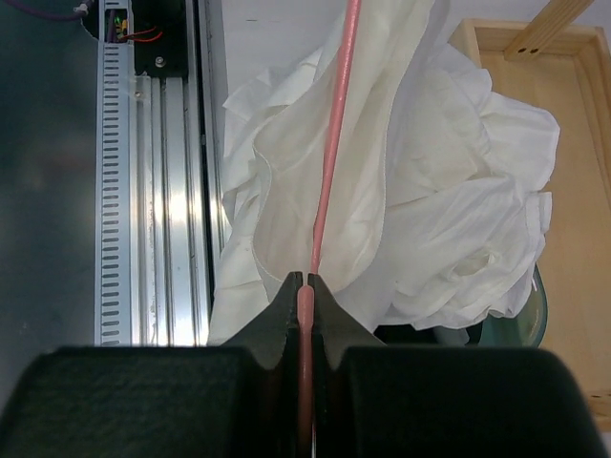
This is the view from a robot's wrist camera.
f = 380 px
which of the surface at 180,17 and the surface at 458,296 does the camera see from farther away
surface at 180,17
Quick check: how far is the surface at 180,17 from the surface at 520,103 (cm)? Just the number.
46
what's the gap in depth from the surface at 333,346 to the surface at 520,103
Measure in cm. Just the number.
31
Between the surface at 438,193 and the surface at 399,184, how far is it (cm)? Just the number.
4
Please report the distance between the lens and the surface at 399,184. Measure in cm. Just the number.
34
